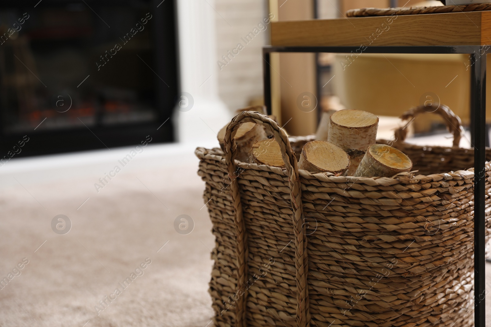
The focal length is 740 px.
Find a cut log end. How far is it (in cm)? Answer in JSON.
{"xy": [383, 162], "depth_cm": 107.3}
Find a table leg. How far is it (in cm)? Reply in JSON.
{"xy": [267, 80], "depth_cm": 141.9}
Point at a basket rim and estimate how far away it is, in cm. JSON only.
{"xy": [356, 180], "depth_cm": 102.7}
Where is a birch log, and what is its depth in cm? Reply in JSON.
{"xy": [353, 134], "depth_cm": 117.4}
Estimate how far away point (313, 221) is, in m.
1.083
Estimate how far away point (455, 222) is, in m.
1.068
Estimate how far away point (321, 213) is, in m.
1.072
